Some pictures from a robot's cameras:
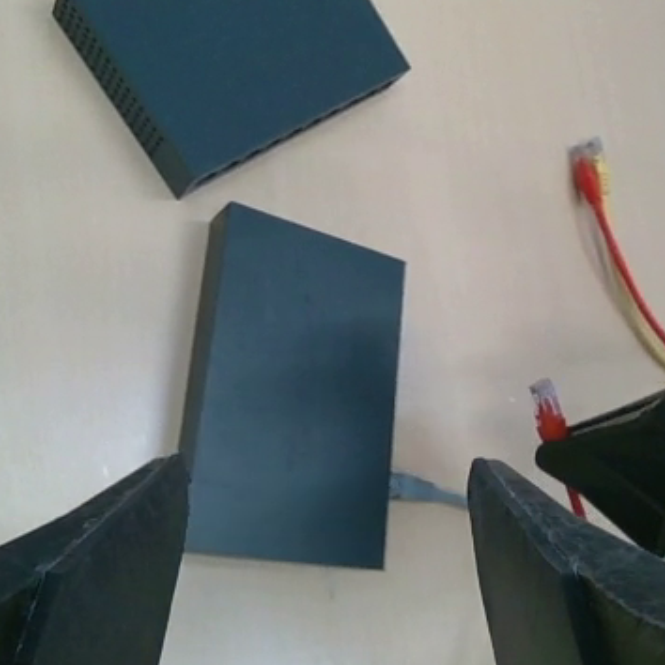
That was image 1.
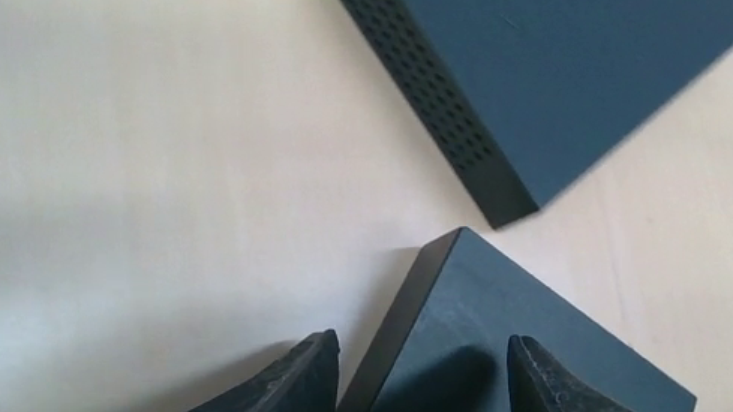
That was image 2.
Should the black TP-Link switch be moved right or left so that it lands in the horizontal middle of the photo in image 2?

left

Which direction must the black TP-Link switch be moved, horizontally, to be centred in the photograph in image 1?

right

